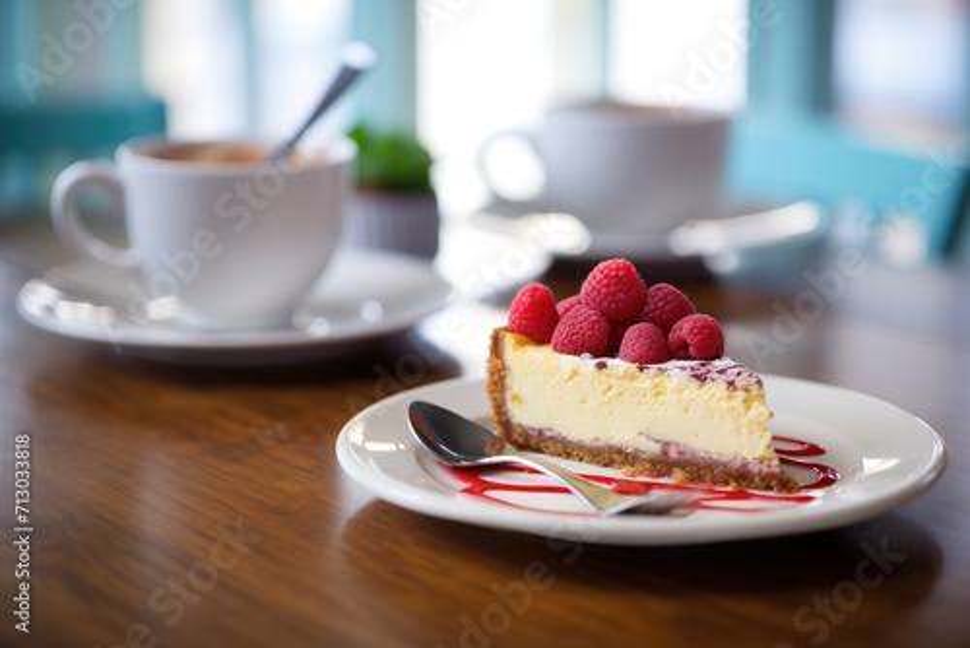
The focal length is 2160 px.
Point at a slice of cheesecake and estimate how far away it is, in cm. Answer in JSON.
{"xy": [635, 414], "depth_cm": 69.3}
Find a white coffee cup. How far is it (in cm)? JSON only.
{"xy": [214, 226], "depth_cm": 83.2}
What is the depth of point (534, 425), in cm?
71.5
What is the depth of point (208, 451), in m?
0.726
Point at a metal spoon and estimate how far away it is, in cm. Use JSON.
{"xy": [497, 451], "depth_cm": 69.8}
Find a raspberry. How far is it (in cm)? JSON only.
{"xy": [614, 290], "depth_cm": 69.8}
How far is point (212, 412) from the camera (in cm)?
77.1
